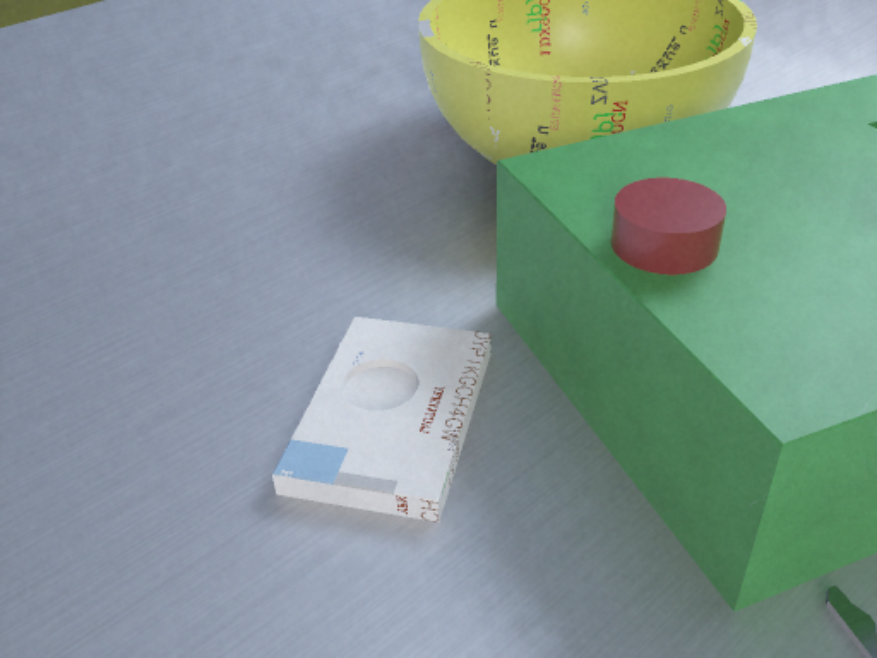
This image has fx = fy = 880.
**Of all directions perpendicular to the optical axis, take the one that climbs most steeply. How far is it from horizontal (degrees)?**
52°

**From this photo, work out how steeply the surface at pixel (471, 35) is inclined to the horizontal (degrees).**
76°

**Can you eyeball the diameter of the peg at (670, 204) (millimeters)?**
28 millimetres

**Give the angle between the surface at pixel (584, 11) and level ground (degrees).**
78°

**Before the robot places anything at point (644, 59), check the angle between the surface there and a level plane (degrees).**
59°

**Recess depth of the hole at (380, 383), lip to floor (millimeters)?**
3 millimetres

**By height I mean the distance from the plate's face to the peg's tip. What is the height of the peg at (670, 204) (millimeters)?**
12 millimetres

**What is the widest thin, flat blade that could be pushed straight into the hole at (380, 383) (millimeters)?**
23 millimetres

